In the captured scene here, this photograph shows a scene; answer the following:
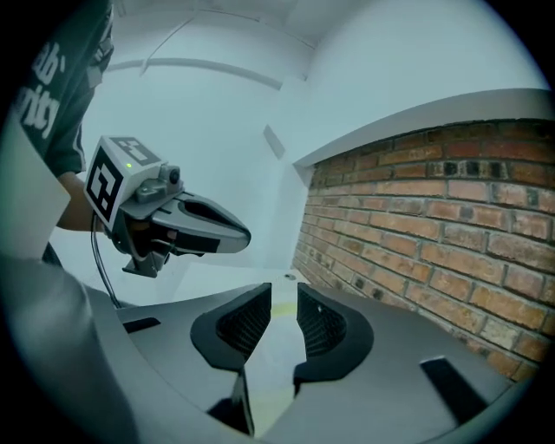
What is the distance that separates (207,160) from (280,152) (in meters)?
0.503

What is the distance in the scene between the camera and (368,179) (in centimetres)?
45.0

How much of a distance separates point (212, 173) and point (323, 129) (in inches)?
28.64

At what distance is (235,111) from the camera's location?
76.9cm

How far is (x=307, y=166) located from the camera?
83.5 centimetres

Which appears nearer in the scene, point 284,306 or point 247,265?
point 284,306

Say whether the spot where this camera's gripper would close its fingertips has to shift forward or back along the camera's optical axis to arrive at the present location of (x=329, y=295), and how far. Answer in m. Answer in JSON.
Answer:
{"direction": "back", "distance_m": 0.030}

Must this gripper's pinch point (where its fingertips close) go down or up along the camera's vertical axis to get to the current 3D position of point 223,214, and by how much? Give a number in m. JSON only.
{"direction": "up", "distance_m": 0.061}

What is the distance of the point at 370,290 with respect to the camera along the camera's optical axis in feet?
1.174

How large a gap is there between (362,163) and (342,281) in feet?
1.638

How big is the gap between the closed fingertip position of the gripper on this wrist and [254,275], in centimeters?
57.0

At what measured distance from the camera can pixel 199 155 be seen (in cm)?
74.9

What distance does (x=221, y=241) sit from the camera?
127mm

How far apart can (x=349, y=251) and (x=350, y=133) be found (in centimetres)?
44.2

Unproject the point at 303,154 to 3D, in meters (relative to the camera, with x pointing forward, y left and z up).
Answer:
(0.662, -0.122, 0.361)

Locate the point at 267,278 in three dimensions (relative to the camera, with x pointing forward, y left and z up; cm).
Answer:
(61.6, 6.9, -28.8)

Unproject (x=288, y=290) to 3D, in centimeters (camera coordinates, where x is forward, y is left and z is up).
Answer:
(55.1, -3.1, -31.8)

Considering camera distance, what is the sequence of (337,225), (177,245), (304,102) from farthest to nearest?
(304,102)
(337,225)
(177,245)

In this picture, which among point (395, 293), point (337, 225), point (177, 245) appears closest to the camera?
point (177, 245)

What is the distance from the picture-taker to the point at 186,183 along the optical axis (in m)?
0.748

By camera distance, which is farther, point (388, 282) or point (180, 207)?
point (388, 282)

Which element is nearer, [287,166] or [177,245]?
[177,245]

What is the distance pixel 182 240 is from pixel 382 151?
2.050 ft

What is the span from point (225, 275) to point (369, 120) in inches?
31.67

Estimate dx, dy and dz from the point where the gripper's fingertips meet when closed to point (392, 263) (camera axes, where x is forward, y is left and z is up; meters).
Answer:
(0.211, -0.345, -0.076)

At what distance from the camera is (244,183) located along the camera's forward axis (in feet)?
2.848

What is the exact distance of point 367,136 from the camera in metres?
0.365
